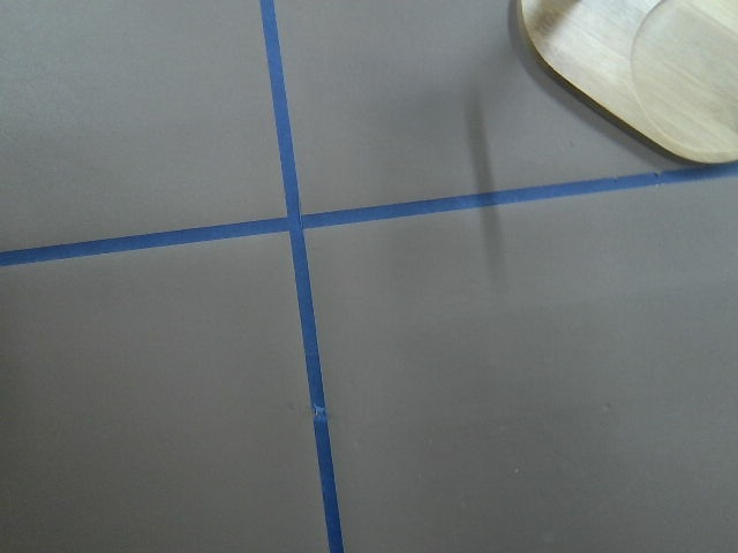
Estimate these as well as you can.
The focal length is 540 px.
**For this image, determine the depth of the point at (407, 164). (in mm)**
Looks like 382 mm.

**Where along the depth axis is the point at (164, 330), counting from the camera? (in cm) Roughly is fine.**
About 37 cm.

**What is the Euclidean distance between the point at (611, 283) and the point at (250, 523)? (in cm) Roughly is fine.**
It comes to 31 cm.

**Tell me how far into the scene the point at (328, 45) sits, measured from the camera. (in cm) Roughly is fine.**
The point at (328, 45) sits about 38 cm away.

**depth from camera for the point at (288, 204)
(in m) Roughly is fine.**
That's 0.38 m.

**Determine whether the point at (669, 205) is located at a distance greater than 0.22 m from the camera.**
yes

